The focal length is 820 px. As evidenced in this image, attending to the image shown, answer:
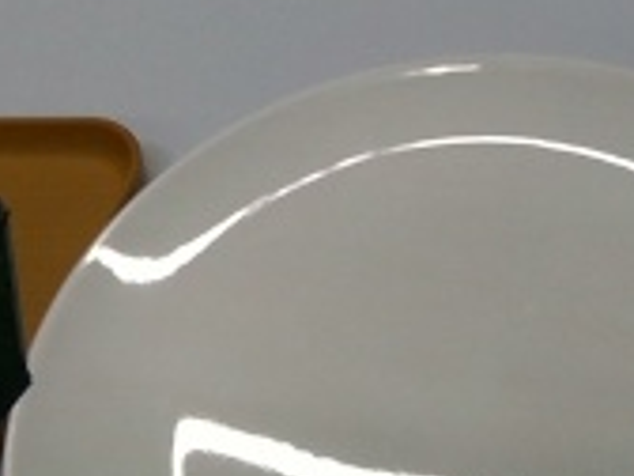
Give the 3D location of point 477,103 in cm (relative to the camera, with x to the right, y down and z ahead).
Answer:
(4.8, -4.0, 24.2)

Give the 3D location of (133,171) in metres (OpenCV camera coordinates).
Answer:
(-0.057, -0.021, 0.259)

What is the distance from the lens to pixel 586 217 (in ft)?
0.691

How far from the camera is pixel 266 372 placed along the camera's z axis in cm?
20.4

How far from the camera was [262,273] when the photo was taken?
0.226 meters

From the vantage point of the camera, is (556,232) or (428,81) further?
(428,81)

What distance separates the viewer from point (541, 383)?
0.599 feet

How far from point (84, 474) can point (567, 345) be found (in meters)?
0.113

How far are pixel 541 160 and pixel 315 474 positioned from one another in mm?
106

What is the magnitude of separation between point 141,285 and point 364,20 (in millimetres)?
147

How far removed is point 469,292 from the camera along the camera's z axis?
0.674 ft

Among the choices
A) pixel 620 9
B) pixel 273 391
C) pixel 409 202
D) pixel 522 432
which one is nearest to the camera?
pixel 522 432

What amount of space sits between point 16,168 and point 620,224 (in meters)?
0.205

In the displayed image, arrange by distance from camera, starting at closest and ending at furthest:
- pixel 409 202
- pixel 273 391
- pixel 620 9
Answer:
pixel 273 391 < pixel 409 202 < pixel 620 9

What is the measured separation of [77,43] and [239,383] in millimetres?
215

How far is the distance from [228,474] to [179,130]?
0.145 metres

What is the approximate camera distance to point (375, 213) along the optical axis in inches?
9.09

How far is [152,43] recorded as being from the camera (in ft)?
1.122

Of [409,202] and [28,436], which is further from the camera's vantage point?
[409,202]

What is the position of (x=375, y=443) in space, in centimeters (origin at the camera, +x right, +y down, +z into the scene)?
(1.3, 4.5, 18.3)

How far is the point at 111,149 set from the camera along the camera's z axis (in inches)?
11.01

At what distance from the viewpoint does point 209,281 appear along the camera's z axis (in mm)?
228

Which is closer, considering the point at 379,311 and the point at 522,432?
the point at 522,432
